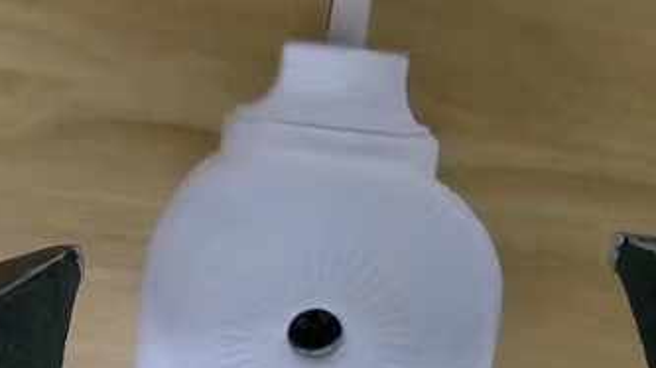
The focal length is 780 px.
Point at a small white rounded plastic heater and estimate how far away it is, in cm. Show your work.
Pixel: (322, 333)
Opposite edges: (165, 214), (492, 247)
Apparent size = sqrt((492 - 165)**2 + (247 - 214)**2) = 329 px
Actual size ~ 4.7 cm
Depth = focal length * actual size / apparent size = 780 * 4.7 / 329 = 11.1 cm
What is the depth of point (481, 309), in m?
0.110
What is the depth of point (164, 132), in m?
0.160
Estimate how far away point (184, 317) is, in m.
0.110
